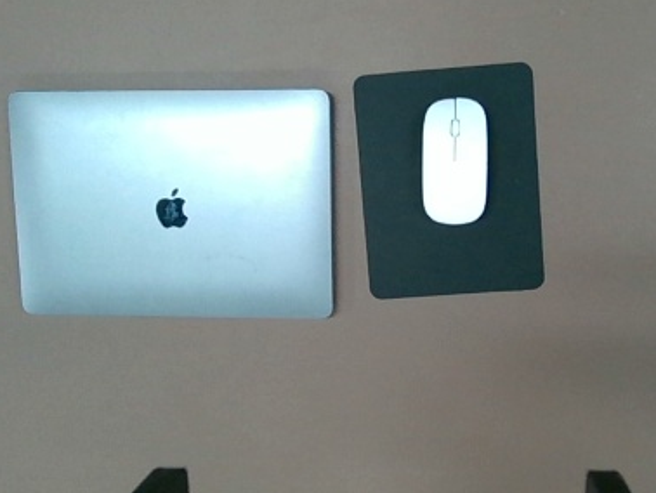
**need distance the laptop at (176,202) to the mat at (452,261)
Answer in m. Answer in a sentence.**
The direct distance between the laptop at (176,202) and the mat at (452,261) works out to 0.265 m.

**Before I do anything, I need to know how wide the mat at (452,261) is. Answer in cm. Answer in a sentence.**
The mat at (452,261) is approximately 16.2 cm in width.

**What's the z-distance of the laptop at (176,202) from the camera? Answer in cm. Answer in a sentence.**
From the lens, the laptop at (176,202) is about 63.0 cm away.

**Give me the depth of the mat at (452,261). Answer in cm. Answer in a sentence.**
The estimated depth of the mat at (452,261) from the camera is 63.4 cm.

